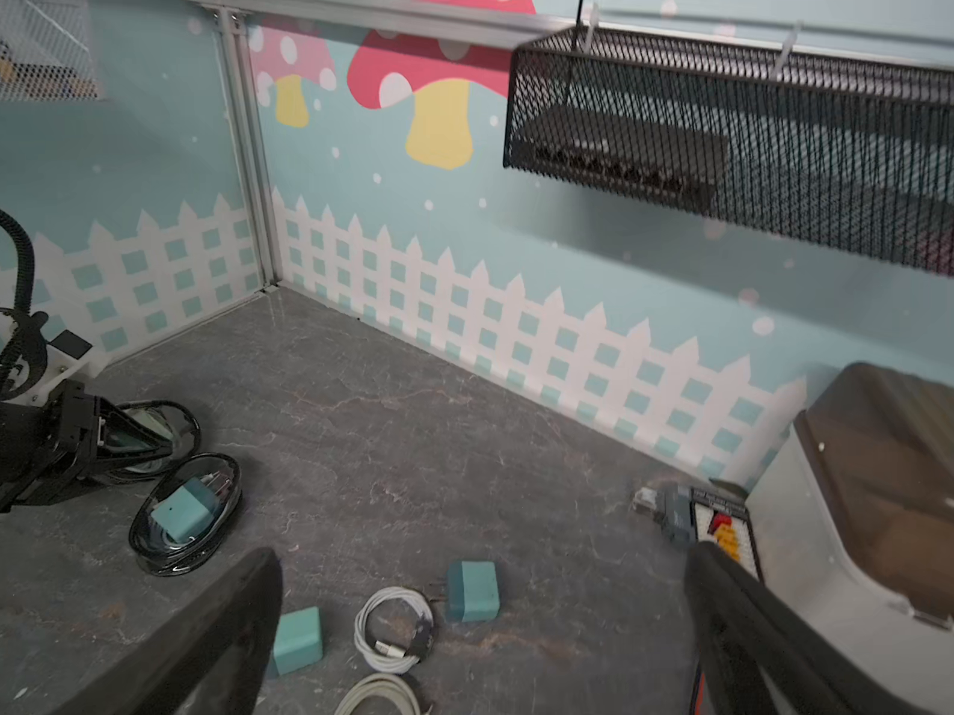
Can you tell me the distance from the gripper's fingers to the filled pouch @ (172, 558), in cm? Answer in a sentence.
The gap between the jaw tips and the filled pouch @ (172, 558) is about 39 centimetres.
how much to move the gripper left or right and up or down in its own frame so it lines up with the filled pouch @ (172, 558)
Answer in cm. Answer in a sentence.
Aligning the claw with the filled pouch @ (172, 558) in the end effector's frame takes 27 centimetres left and 22 centimetres down.
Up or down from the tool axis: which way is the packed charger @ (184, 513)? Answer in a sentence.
In gripper coordinates, the vertical direction toward the packed charger @ (184, 513) is down.
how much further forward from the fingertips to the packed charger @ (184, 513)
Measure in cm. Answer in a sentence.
The axial distance from the jaws to the packed charger @ (184, 513) is 21 centimetres.
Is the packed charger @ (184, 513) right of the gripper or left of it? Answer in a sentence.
To bring the tool in line with the packed charger @ (184, 513), nudge it left.
